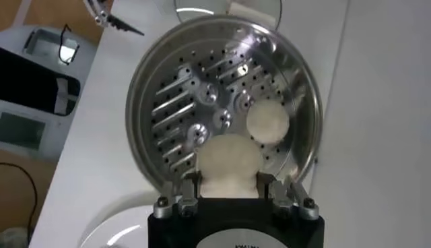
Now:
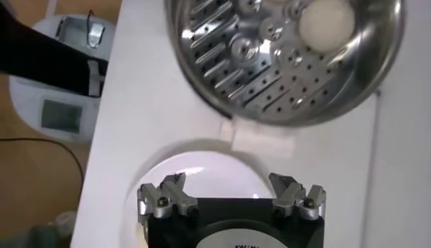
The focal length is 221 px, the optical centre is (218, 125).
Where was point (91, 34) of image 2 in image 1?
[64, 50]
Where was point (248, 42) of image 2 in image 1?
[202, 129]
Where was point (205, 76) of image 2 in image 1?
[163, 157]
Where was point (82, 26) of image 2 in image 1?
[55, 39]
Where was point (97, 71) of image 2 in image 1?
[66, 90]
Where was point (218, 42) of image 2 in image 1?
[176, 126]
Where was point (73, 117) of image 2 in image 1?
[33, 131]
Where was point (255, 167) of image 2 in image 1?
hidden
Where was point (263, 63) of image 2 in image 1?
hidden
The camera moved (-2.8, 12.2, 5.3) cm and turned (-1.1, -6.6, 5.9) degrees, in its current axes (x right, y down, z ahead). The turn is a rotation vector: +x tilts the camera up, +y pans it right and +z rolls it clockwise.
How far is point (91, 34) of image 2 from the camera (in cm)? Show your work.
In image 1: (64, 50)
Lens distortion: small
Without the rotation = (64, 50) rotated by (1.1, 6.6, -5.9) degrees = (92, 65)
Parallax in y = 65 − 34 = 31 px
Pixels from centre = 65 − 125 = -60 px
Depth = (focal length × move down − pixels from centre × move ahead) / parallax = (221 × 12.2 − (-60) × 5.3) / 31 = (2696.2 − (-318)) / 31 = 3014.2 / 31 = 97.2 cm
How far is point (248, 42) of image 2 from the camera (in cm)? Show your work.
In image 1: (202, 129)
Lens distortion: small
Without the rotation = (202, 129) rotated by (1.1, 6.6, -5.9) degrees = (228, 125)
Parallax in y = 125 − 42 = 83 px
Pixels from centre = 125 − 125 = 0 px
Depth = (focal length × move down − pixels from centre × move ahead) / parallax = (221 × 12.2 − 0 × 5.3) / 83 = (2696.2 − 0) / 83 = 2696.2 / 83 = 32.5 cm
